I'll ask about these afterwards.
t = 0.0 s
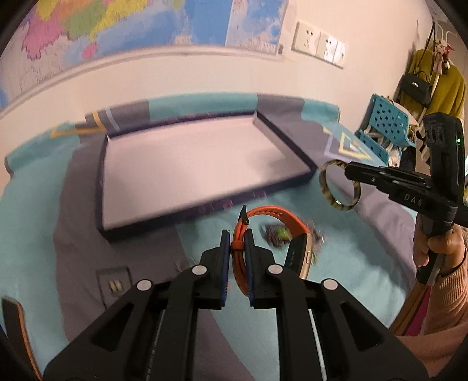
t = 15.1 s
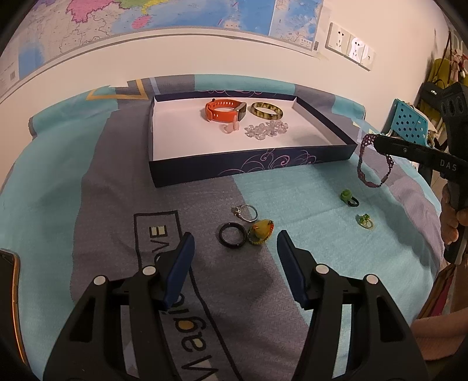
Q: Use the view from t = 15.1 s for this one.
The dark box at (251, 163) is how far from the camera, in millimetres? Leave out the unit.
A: 188
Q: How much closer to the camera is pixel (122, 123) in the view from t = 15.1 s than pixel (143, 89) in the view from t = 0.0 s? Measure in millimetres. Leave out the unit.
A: 55
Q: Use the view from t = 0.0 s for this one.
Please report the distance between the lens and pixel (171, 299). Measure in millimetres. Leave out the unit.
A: 54
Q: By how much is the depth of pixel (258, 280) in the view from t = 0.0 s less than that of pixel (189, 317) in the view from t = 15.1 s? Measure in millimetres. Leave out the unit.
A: 23
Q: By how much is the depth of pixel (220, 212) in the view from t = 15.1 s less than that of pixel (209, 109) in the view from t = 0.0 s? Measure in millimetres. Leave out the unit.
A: 210
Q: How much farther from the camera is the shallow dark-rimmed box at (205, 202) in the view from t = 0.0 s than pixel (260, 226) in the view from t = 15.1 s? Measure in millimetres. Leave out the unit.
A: 39
